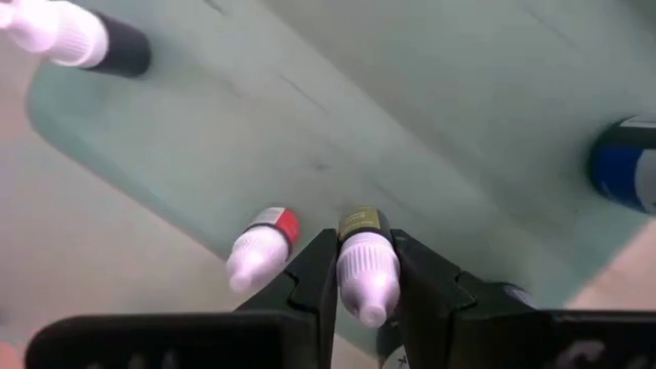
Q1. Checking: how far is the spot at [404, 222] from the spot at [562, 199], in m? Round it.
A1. 0.06 m.

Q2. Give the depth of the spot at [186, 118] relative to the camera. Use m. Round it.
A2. 0.13 m.

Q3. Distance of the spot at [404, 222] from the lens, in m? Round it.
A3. 0.13 m.

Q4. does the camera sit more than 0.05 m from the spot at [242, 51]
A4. Yep.

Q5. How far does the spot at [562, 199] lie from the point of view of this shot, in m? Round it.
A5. 0.12 m.

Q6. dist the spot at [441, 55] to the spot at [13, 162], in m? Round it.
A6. 0.18 m.

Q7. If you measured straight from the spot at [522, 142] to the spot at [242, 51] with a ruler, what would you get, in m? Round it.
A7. 0.11 m.

